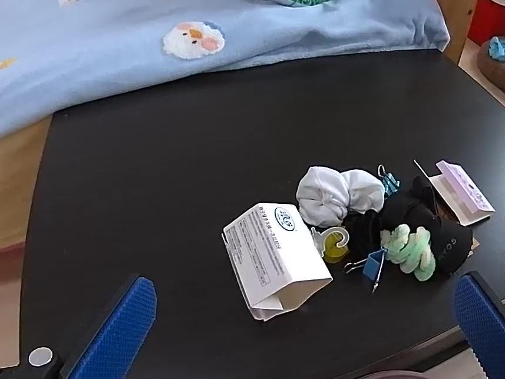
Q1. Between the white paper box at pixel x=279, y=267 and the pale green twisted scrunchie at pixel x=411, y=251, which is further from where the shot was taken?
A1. The pale green twisted scrunchie.

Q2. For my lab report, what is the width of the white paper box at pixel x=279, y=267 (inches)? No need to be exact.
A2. 2 inches.

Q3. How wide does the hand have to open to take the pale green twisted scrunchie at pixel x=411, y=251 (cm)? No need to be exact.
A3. 3 centimetres.

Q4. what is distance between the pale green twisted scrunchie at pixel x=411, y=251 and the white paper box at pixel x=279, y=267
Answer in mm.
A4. 100 millimetres.

